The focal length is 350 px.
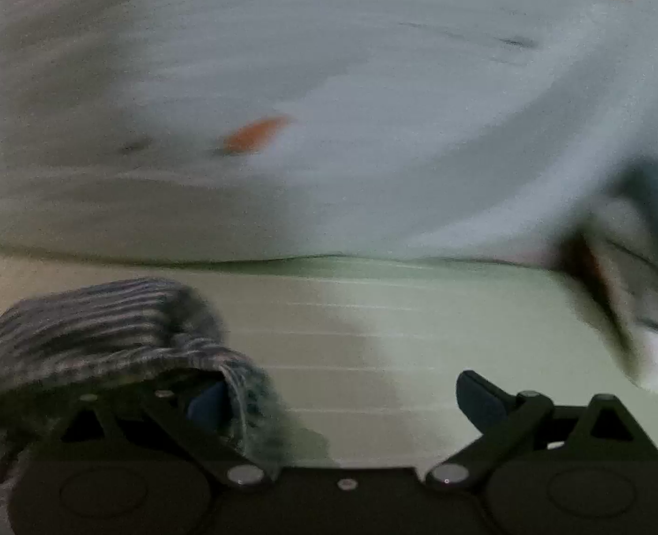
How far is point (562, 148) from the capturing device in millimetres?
366

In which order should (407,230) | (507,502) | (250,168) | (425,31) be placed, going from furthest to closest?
(407,230)
(250,168)
(425,31)
(507,502)

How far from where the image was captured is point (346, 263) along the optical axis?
46.3cm

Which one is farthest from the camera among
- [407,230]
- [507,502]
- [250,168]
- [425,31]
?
[407,230]

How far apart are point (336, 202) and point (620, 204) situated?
436 mm

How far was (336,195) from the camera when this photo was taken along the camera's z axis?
0.381m

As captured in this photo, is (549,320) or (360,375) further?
(549,320)

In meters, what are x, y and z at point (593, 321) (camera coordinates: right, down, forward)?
(0.403, 0.077, 0.416)

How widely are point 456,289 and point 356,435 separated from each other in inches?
10.38

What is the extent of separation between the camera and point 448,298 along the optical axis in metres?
0.423

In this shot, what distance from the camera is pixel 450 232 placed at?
454 mm

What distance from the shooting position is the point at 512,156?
37.1 cm

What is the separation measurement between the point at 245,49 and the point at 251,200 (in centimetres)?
16.1

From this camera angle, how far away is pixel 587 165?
386mm

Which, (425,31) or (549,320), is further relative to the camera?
(549,320)

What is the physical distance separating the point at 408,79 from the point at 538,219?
30.7cm

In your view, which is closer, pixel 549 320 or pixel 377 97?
pixel 377 97

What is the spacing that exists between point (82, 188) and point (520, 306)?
0.575 metres

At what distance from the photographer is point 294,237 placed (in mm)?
413

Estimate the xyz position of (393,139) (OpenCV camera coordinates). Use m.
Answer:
(0.065, -0.132, 0.337)

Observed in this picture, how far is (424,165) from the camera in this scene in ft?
1.200

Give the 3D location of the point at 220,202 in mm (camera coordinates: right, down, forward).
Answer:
(-117, -71, 359)

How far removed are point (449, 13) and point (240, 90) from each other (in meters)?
0.205
